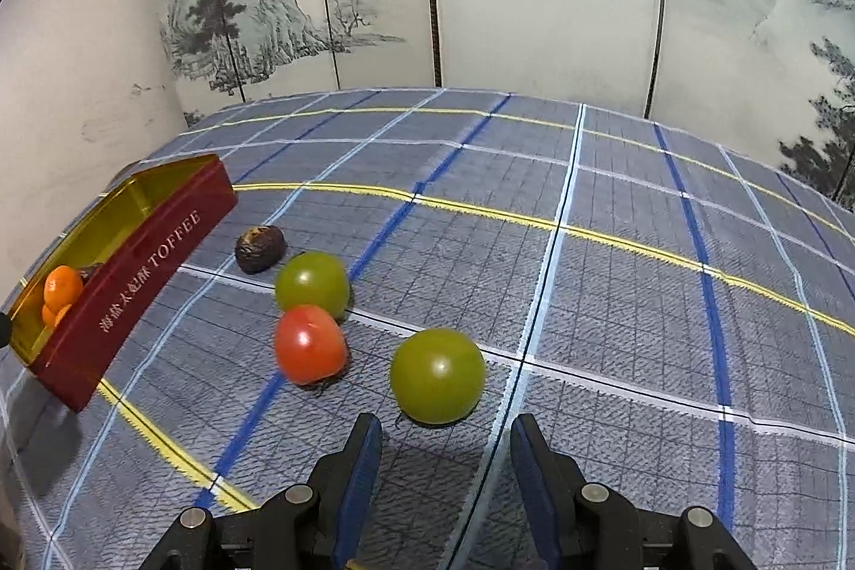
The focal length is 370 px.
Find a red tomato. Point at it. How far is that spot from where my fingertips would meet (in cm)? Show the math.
Where the fingertips would meet: pixel (446, 429), depth ≈ 12.9 cm
Red tomato: pixel (310, 345), depth ≈ 14.3 cm
Ahead = object depth − fingertip depth = 14.3 − 12.9 = 1.4 cm
Right of the fingertips ≈ -5.5 cm
Down from the fingertips ≈ -3.0 cm
Straight-line distance = √(ahead² + right² + down²) = √(1.4² + (-5.5)² + (-3.0)²) = 6.4 cm
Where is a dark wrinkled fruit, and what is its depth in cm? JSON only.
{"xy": [260, 247], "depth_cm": 20.8}
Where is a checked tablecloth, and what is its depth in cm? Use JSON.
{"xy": [627, 282], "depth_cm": 19.4}
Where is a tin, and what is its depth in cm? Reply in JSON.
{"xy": [148, 264], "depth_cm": 20.1}
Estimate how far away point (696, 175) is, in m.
0.291
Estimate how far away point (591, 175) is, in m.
0.277
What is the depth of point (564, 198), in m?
0.252
